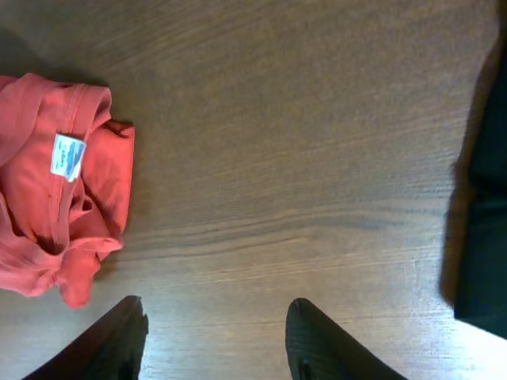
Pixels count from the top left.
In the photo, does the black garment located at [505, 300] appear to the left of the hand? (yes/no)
No.
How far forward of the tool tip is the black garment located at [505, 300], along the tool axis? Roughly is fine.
4 inches.
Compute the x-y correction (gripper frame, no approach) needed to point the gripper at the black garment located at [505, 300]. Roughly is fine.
Right 7 inches / down 3 inches.
